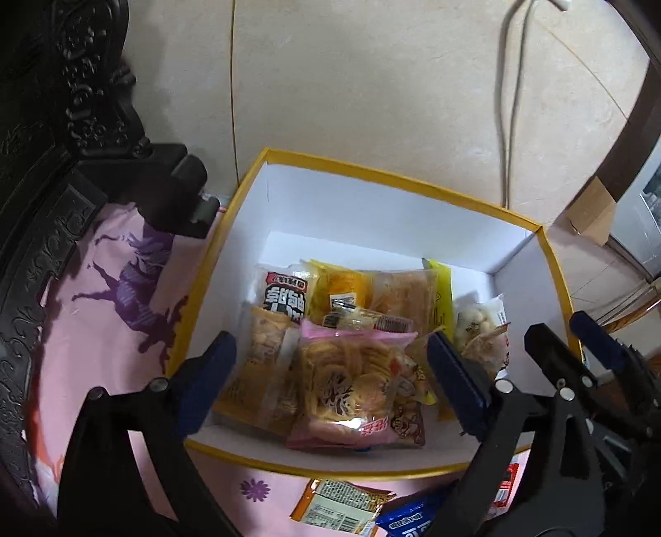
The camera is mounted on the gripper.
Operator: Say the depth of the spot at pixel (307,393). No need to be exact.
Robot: About 15 centimeters
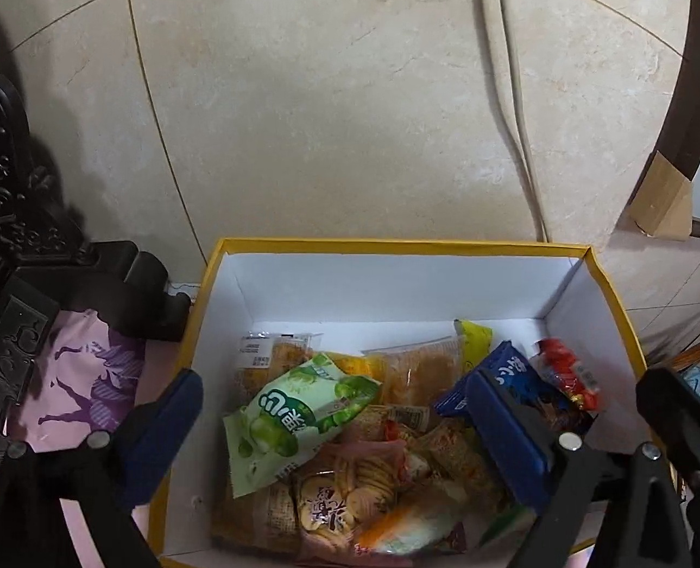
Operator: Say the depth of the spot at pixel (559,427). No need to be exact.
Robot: About 19 centimeters
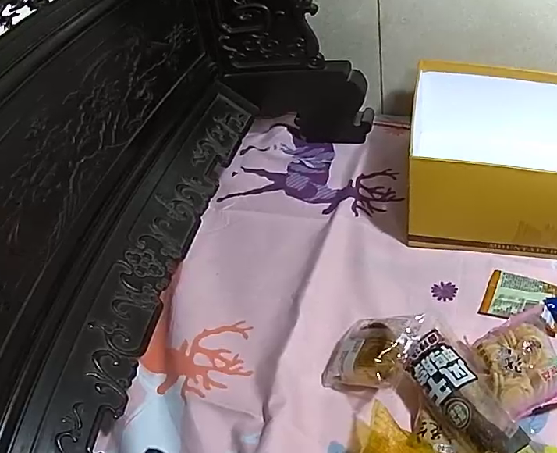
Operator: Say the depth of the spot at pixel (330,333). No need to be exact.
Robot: About 45 centimeters
